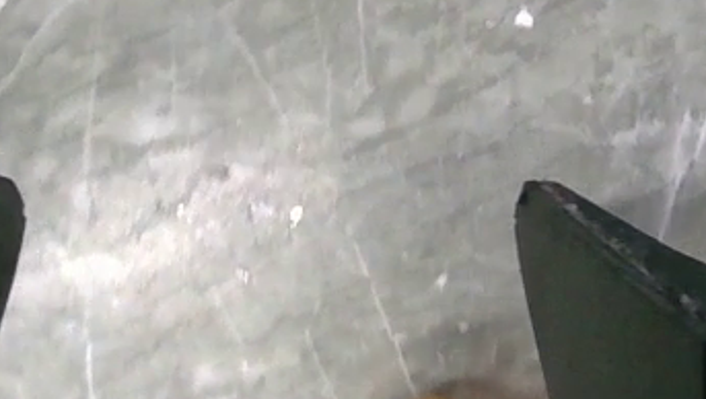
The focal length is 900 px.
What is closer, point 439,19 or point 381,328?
point 439,19

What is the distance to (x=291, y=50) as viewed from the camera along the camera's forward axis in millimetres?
226

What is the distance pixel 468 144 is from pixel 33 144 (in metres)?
0.117

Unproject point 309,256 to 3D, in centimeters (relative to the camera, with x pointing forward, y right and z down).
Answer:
(25.0, -1.2, 1.5)

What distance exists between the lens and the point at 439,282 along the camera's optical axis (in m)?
0.251

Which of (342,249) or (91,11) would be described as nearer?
(91,11)

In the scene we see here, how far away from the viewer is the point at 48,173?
243 millimetres

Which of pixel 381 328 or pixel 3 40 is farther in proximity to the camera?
pixel 381 328

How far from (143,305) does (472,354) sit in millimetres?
94

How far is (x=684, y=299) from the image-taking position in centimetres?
9.4

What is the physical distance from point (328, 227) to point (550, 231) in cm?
11.9

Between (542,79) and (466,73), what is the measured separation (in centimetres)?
1.9

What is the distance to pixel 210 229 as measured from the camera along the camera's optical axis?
9.77 inches

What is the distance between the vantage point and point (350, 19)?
0.222 meters

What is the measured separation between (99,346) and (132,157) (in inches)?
2.43

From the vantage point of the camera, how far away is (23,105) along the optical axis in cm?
23.6

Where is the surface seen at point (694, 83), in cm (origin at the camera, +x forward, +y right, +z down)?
(22.5, 8.5, -2.9)

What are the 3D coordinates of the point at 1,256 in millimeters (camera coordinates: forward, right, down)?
(141, -56, 9)

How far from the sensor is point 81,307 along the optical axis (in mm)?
261

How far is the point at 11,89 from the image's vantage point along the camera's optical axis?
234 mm

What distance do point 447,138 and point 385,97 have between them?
1.9 centimetres
